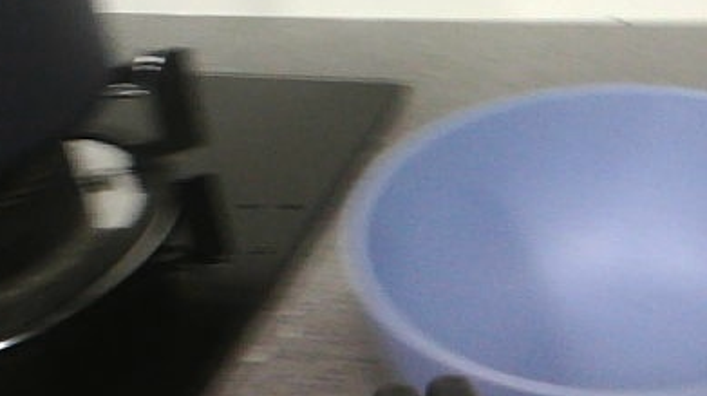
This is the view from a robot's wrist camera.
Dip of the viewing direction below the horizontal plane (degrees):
32
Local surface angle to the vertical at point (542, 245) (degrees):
22
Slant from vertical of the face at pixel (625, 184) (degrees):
17
